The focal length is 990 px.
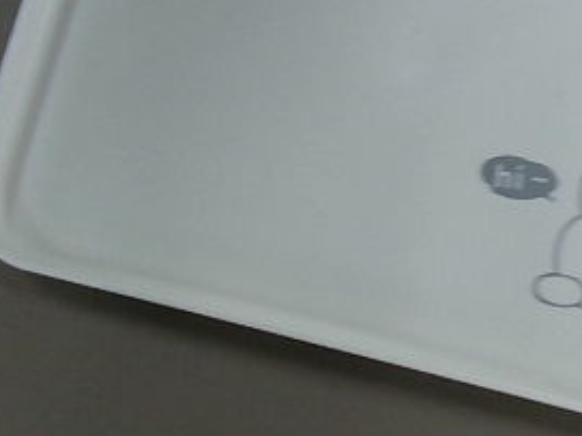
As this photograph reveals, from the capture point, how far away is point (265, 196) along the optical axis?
0.38 m

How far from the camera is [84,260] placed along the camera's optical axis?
387mm

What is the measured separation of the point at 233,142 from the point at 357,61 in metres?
0.06

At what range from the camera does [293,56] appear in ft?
1.29

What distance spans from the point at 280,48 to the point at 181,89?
0.04 meters

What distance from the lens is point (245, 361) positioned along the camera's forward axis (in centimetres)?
36.8

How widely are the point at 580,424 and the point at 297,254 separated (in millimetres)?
120

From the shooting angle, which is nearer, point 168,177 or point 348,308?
point 348,308

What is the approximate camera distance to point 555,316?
0.35 m

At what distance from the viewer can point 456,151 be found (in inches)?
14.55

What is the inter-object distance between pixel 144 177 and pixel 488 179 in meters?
0.13

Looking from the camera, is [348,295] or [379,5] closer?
[348,295]

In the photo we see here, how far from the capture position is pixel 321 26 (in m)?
0.39

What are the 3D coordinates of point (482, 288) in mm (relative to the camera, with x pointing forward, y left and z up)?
(355, -69, -26)

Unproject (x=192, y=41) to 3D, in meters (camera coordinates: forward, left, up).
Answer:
(0.402, 0.038, 0.069)

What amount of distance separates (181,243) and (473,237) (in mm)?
110

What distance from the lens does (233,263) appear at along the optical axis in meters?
0.38

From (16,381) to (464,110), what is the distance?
0.20m

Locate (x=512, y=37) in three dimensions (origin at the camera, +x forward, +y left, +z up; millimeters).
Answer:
(376, -84, 69)

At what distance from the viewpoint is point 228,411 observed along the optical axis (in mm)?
365
